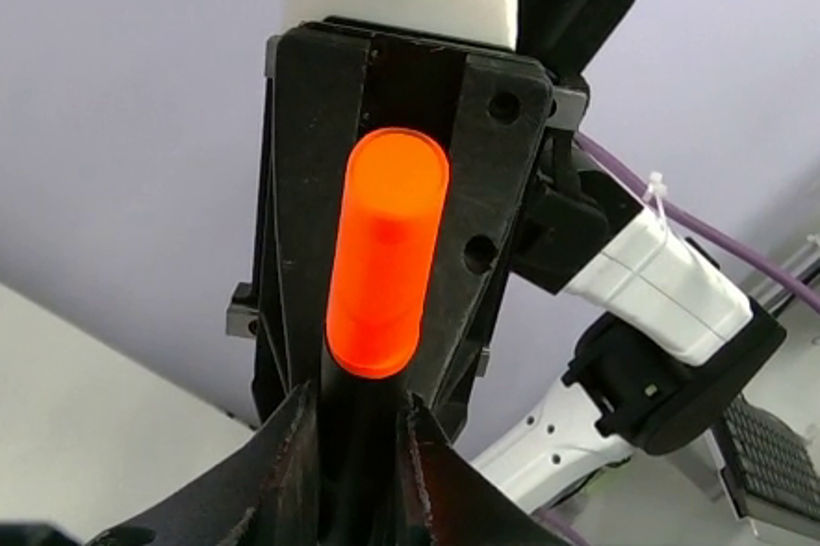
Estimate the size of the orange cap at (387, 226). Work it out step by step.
Real size: about 4.1 cm
Edges: (360, 374), (405, 131)
Size in the image = sqrt((405 - 360)^2 + (374 - 131)^2) = 247 px
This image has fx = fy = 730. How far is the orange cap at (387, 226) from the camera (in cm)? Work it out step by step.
Depth = focal length * real size / size in the image = 730 * 4.1 / 247 = 12.1 cm
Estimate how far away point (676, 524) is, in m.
1.10
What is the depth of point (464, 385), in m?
0.21
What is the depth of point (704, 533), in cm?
111.6
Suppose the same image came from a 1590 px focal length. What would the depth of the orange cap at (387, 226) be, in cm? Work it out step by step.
Depth = focal length * real size / size in the image = 1590 * 4.1 / 247 = 26.4 cm
